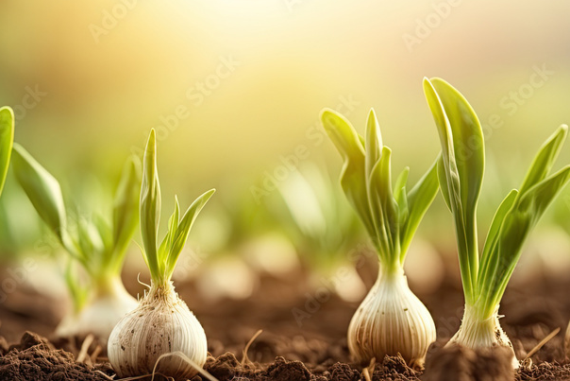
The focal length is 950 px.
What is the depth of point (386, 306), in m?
0.42
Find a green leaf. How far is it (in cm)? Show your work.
Location: (460, 170)
Edge pixels: (448, 83), (473, 299)
Apparent size = sqrt((473 - 448)^2 + (299 - 83)^2) = 217 px
Actual size ≈ 9.2 cm
Depth = focal length * actual size / apparent size = 950 * 9.2 / 217 = 40.3 cm
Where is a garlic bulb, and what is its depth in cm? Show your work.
Location: (158, 337)
Edge pixels: (111, 364), (193, 316)
Apparent size = sqrt((193 - 111)^2 + (364 - 316)^2) = 95 px
Actual size ≈ 4.0 cm
Depth = focal length * actual size / apparent size = 950 * 4.0 / 95 = 40.0 cm
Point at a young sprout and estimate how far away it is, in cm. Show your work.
Location: (506, 217)
Edge pixels: (449, 84), (514, 365)
Apparent size = sqrt((514 - 449)^2 + (365 - 84)^2) = 288 px
Actual size ≈ 12.2 cm
Depth = focal length * actual size / apparent size = 950 * 12.2 / 288 = 40.2 cm
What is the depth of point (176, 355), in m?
0.40
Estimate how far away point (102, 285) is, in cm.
50.4
